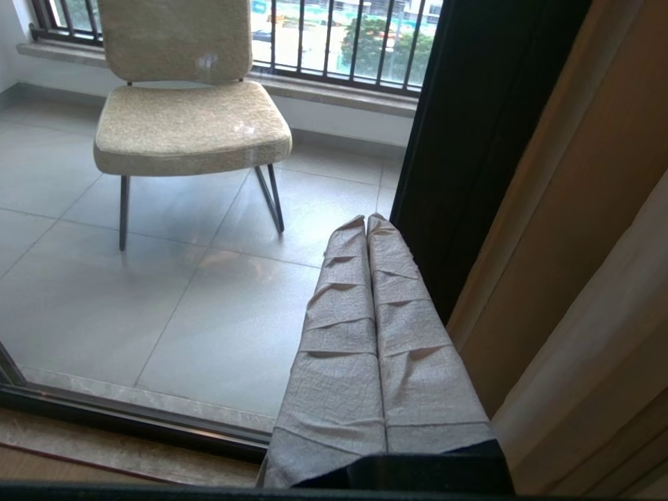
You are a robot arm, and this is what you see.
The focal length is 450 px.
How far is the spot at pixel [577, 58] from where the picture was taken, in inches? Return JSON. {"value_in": 17.1}
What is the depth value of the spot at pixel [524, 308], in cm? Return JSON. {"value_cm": 51.6}
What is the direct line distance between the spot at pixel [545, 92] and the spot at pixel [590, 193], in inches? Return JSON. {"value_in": 4.7}
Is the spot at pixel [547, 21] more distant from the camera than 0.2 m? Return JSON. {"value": true}
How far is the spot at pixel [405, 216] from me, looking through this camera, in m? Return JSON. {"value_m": 0.597}
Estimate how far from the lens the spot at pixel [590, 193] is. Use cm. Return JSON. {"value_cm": 41.9}
